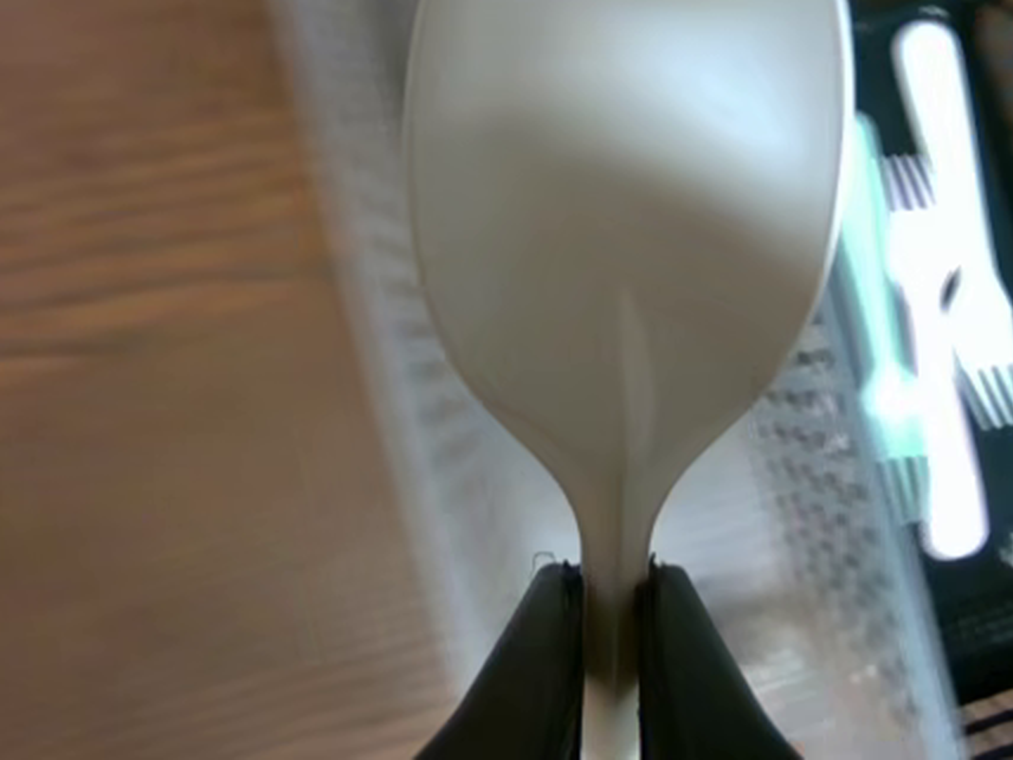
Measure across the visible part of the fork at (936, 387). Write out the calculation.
Real size ≈ 15.9 cm
Edges: (911, 157), (956, 557)
Apparent size = √((956 − 911)² + (557 − 157)²) = 403 px
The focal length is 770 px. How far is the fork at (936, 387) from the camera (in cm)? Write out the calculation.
Depth = focal length × real size ÷ apparent size = 770 × 15.9 ÷ 403 = 30.4 cm
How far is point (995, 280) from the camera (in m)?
0.304
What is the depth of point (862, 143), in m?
0.299
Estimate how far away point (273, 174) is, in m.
0.285
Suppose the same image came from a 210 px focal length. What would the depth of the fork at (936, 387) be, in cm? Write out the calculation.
Depth = focal length × real size ÷ apparent size = 210 × 15.9 ÷ 403 = 8.3 cm
